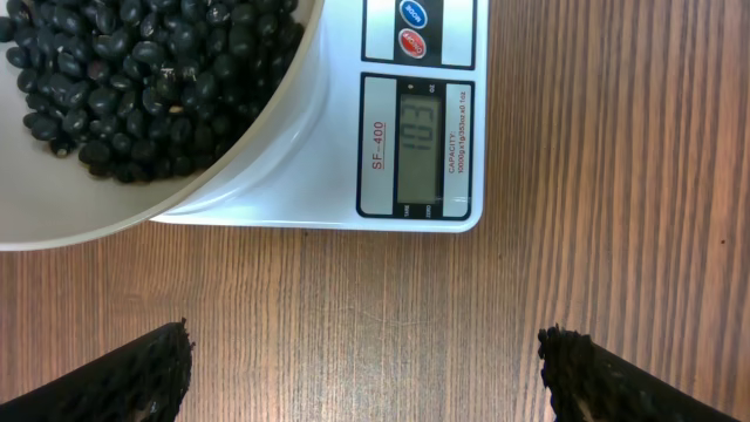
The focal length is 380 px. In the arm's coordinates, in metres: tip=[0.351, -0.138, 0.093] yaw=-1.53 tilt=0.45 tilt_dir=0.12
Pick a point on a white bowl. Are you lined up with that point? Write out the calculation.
White bowl: at (63, 206)
Spot straight below the gripper: (381, 275)
Error right in the picture ≈ -0.109 m
Error up in the picture ≈ 0.034 m
Picture right, in the arm's axes = (cos(yaw), sin(yaw)) = (cos(-1.53), sin(-1.53)) = (0.041, -0.999)
Picture up, in the arm's axes = (-sin(yaw), cos(yaw)) = (0.999, 0.041)
Move = error right * picture right + error up * picture up = -0.109 * (0.041, -0.999) + 0.034 * (0.999, 0.041) = (0.029, 0.110) m
Target = tip + move = (0.351, -0.138) + (0.029, 0.110) = (0.380, -0.028) m
Distance to move = sqrt(0.029^2 + 0.110^2) = 0.114 m
Lined up (within 0.02 m)? 0.114 >= 0.02, so no
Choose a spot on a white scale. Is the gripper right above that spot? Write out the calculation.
White scale: at (381, 171)
Spot straight below the gripper: (381, 275)
Error right in the picture ≈ 0.000 m
Error up in the picture ≈ 0.052 m
Picture right, in the arm's axes = (cos(yaw), sin(yaw)) = (cos(-1.53), sin(-1.53)) = (0.041, -0.999)
Picture up, in the arm's axes = (-sin(yaw), cos(yaw)) = (0.999, 0.041)
Move = error right * picture right + error up * picture up = 0.000 * (0.041, -0.999) + 0.052 * (0.999, 0.041) = (0.052, 0.002) m
Target = tip + move = (0.351, -0.138) + (0.052, 0.002) = (0.403, -0.136) m
Distance to move = sqrt(0.052^2 + 0.002^2) = 0.052 m
Lined up (within 0.02 m)? 0.052 >= 0.02, so no
